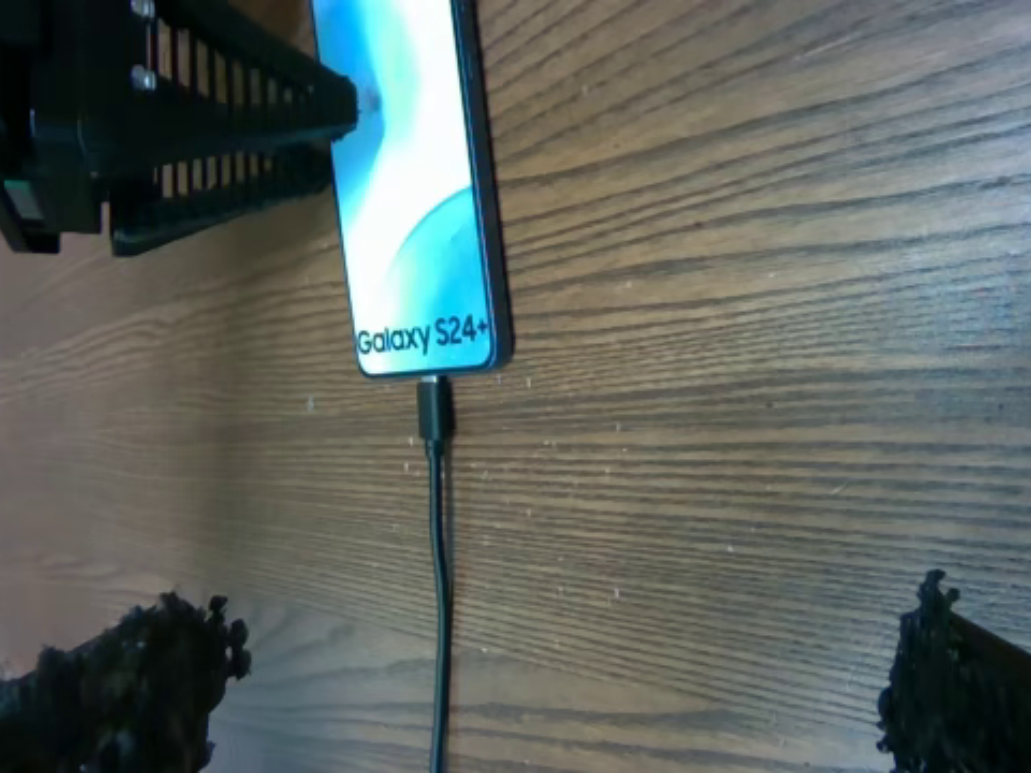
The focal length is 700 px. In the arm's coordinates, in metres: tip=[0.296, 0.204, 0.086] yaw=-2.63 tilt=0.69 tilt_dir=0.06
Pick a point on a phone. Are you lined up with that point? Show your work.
Phone: pixel (411, 159)
Where the gripper would land if lowered straight down: (802, 479)
Offset right in the picture ≈ -0.131 m
Offset up in the picture ≈ 0.087 m
Picture right, in the arm's axes = (cos(yaw), sin(yaw)) = (cos(-2.63), sin(-2.63)) = (-0.872, -0.490)
Picture up, in the arm's axes = (-sin(yaw), cos(yaw)) = (0.490, -0.872)
Move = offset right · picture right + offset up · picture up = -0.131 · (-0.872, -0.490) + 0.087 · (0.490, -0.872) = (0.157, -0.012) m
Target = tip + move = (0.296, 0.204) + (0.157, -0.012) = (0.453, 0.192) m
Distance to move = √(0.157² + (-0.012)²) = 0.157 m
Lined up (within 0.02 m)? 0.157 ≥ 0.02, so no
